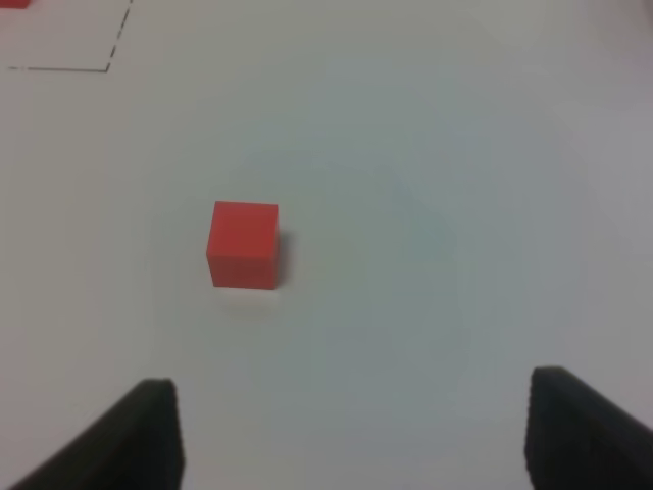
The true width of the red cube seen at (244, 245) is 4.4 cm.
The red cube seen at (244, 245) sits 37.6 cm from the camera.
